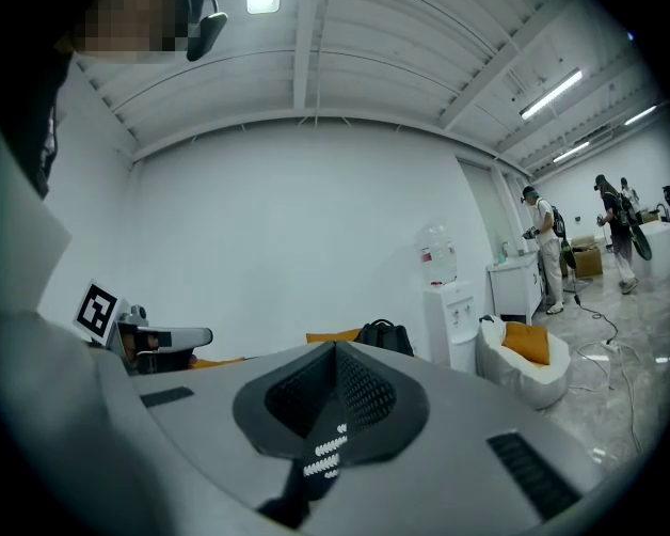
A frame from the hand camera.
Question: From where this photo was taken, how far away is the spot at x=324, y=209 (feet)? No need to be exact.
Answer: 4 feet

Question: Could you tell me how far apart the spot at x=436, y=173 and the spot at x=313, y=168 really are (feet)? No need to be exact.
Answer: 5 feet

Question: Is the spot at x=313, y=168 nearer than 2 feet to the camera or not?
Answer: No

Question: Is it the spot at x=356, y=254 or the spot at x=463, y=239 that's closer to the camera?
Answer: The spot at x=356, y=254

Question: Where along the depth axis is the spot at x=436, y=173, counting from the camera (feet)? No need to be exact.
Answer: 5 feet

